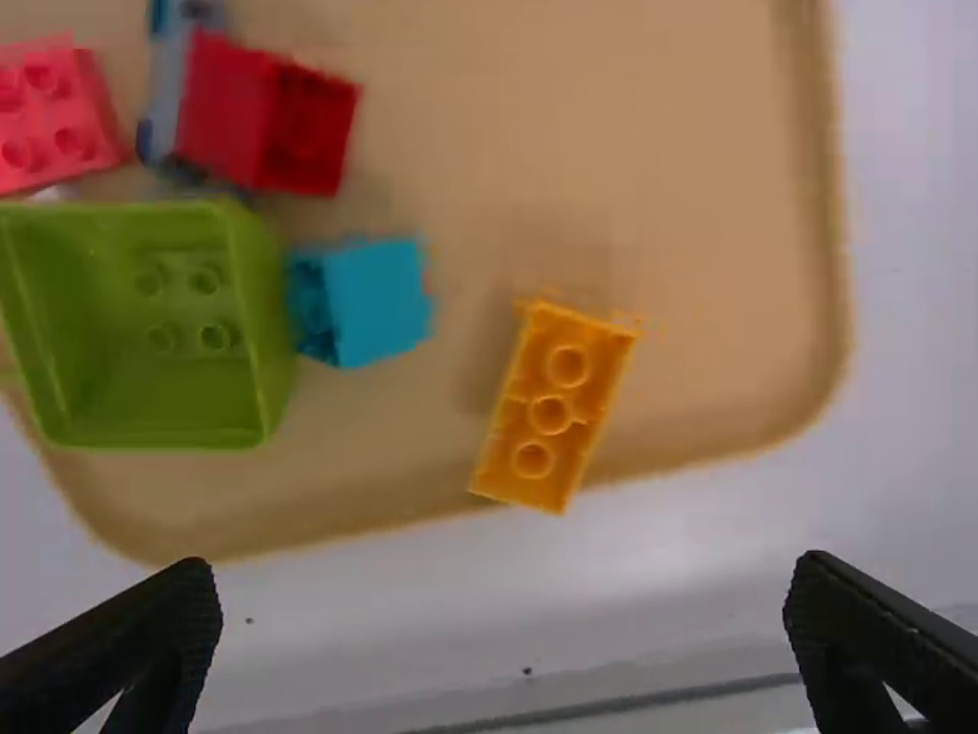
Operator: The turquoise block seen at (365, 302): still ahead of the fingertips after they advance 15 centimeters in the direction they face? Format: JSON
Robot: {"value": false}
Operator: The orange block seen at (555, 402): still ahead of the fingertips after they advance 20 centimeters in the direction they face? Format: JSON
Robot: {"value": false}
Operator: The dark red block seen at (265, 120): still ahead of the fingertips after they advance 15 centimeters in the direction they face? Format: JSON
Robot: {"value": false}
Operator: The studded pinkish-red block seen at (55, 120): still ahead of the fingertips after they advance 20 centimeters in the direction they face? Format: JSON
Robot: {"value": false}
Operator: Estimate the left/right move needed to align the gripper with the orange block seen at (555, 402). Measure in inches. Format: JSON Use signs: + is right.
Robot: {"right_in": 0.6}
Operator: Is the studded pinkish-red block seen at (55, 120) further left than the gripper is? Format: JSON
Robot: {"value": true}
